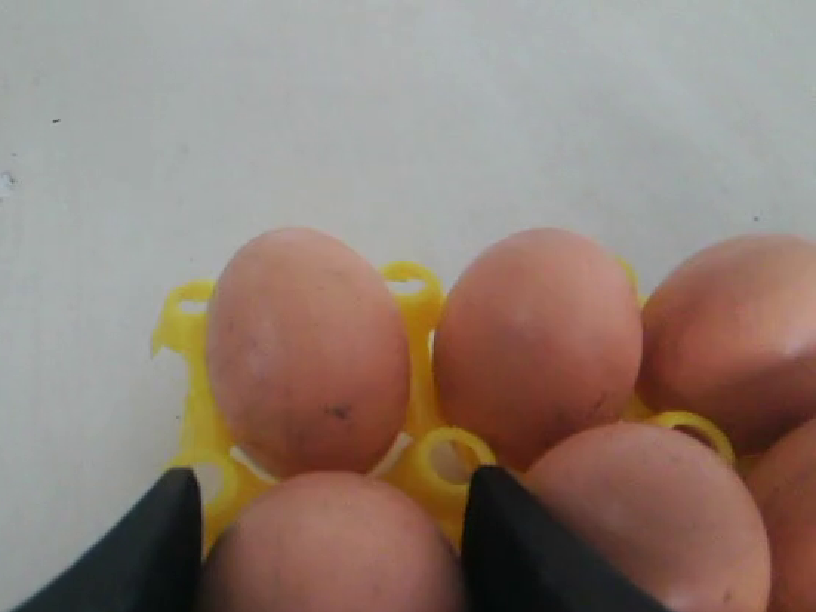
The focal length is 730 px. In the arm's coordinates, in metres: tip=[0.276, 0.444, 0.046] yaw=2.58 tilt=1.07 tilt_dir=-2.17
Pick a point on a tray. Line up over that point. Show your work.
Tray: at (191, 317)
Going straight down, the gripper lands at: (336, 519)
Error right in the image ≈ -0.032 m
Error up in the image ≈ 0.059 m
Image right, in the arm's axes = (cos(yaw), sin(yaw)) = (cos(2.58), sin(2.58)) = (-0.846, 0.533)
Image up, in the arm's axes = (-sin(yaw), cos(yaw)) = (-0.533, -0.846)
Move = error right × image right + error up × image up = -0.032 × (-0.846, 0.533) + 0.059 × (-0.533, -0.846) = (-0.004, -0.067) m
New position = tip + move = (0.276, 0.444) + (-0.004, -0.067) = (0.272, 0.377) m
Distance to move = √((-0.004)² + (-0.067)²) = 0.067 m
Lined up before the move (within 0.02 m)? 0.067 ≥ 0.02, so no
